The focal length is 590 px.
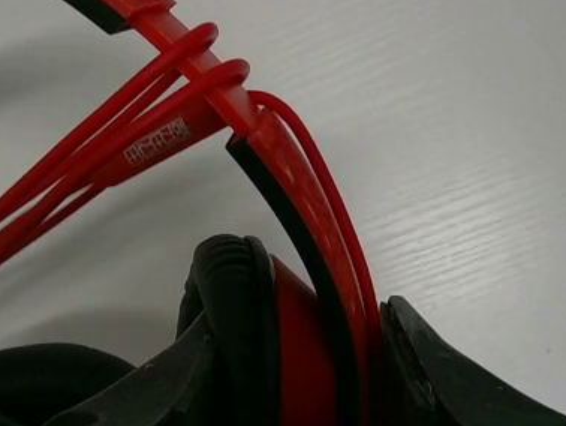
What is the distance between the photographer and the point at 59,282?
0.26 metres

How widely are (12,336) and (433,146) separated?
203 millimetres

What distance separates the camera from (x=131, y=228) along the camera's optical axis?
10.38 inches

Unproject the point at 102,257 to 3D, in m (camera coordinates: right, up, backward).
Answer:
(-0.079, -0.019, -0.264)

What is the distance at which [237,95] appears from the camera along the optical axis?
0.11 metres

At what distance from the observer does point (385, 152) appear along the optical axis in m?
0.26

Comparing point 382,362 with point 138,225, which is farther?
point 138,225

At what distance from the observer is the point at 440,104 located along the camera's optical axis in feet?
0.85

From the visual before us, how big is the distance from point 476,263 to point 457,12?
0.11 meters

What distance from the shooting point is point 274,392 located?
0.349 feet

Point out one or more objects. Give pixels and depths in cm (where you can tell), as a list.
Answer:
- red ear cup [307,422]: 11.1 cm
- black-and-red headband [295,212]: 11.3 cm
- thin red cable [56,174]

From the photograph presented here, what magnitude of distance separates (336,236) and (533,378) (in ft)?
0.58

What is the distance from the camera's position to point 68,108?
0.27m

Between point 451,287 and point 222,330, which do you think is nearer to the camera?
point 222,330

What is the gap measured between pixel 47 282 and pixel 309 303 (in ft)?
0.58

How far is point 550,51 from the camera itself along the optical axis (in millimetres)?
257

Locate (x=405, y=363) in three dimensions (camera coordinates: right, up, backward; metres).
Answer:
(0.021, -0.025, -0.098)

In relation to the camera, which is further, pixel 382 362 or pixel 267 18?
pixel 267 18
